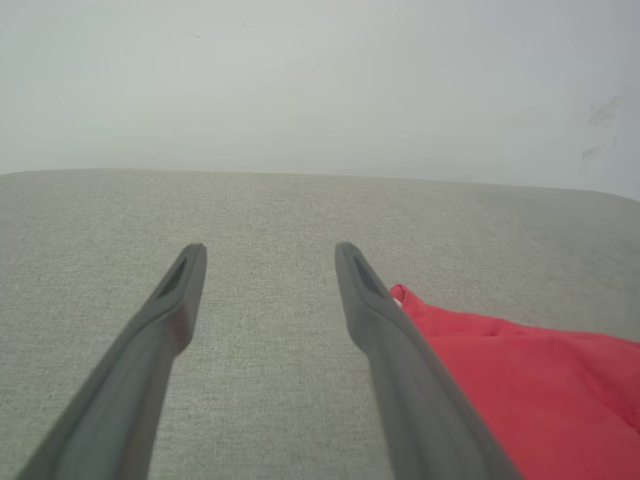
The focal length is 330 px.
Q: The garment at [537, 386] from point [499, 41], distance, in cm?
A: 62.2
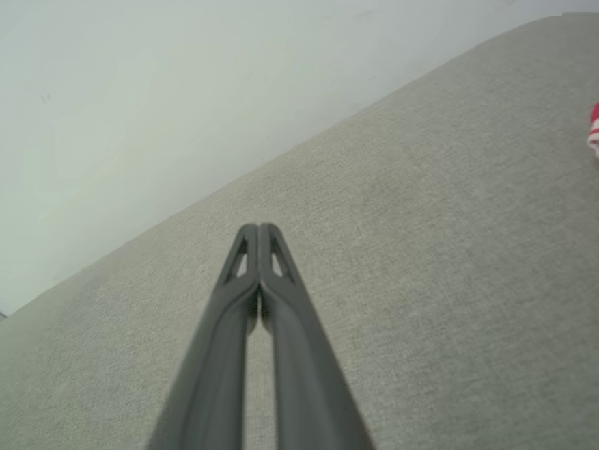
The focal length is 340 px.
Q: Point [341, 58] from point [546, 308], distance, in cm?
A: 50.7
